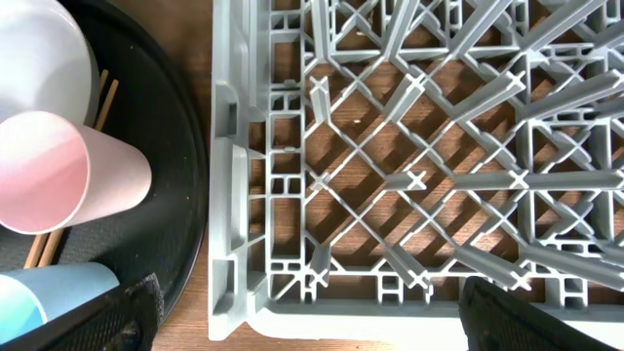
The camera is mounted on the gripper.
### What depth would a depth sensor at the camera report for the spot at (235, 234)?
197 mm from the camera.

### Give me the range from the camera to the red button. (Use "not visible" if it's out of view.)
not visible

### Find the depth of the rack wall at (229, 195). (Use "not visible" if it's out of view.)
About 179 mm.

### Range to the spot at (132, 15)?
It's about 294 mm away.

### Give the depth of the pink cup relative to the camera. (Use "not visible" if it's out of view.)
It's roughly 246 mm from the lens.

